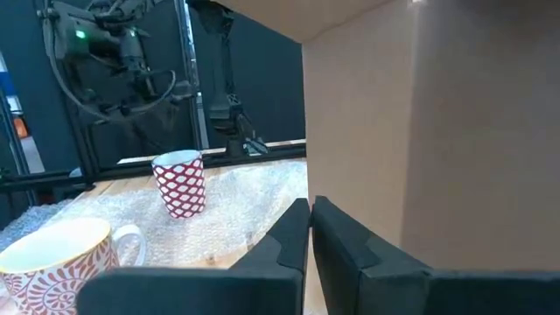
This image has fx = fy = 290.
Q: With a gradient filter shading the lower part of the frame, which of the handle or the mug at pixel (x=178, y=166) receives heavier shading?
a: the handle
b: the mug
A: a
Q: Dragging both straight at the camera, does the mug reach it after the handle?
a: yes
b: no
A: a
Q: Suppose the image is rotated 180 degrees. Which of the handle or the mug would end up nearer the bottom edge?
a: the mug
b: the handle
A: a
Q: If the handle were shoved to the left across the picture, would it head toward the edge or the middle?
a: the edge
b: the middle
A: a
Q: If grasping right here misses the handle, should the retry be further to the right or left in the camera view?
a: right
b: left
A: b
